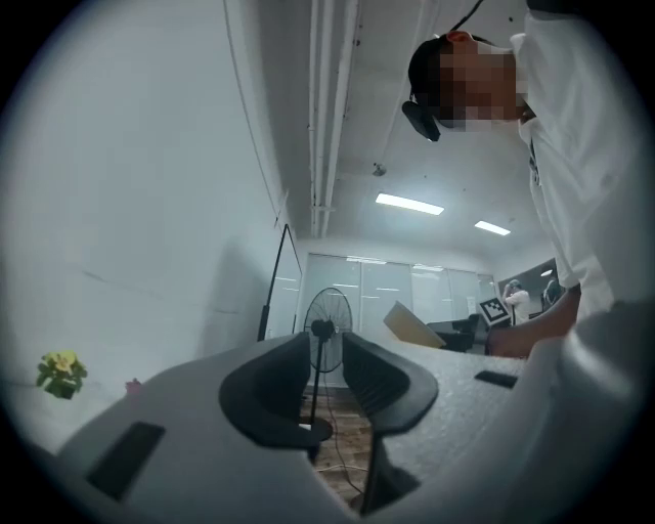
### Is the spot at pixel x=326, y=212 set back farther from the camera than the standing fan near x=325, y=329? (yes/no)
yes

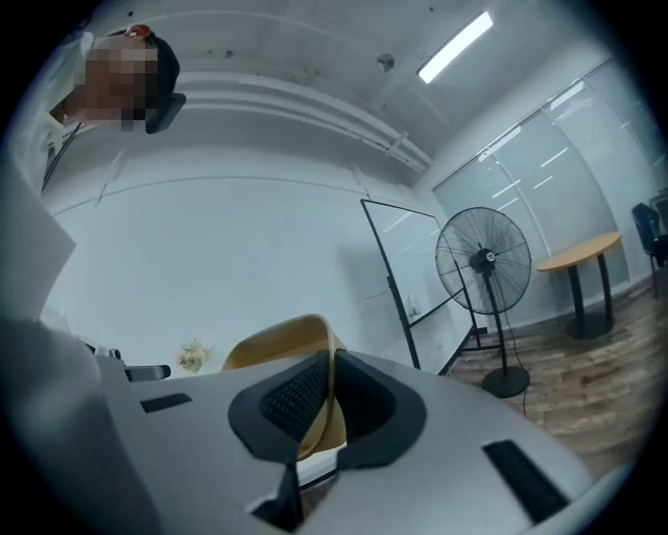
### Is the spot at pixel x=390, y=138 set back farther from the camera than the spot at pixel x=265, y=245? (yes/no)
yes

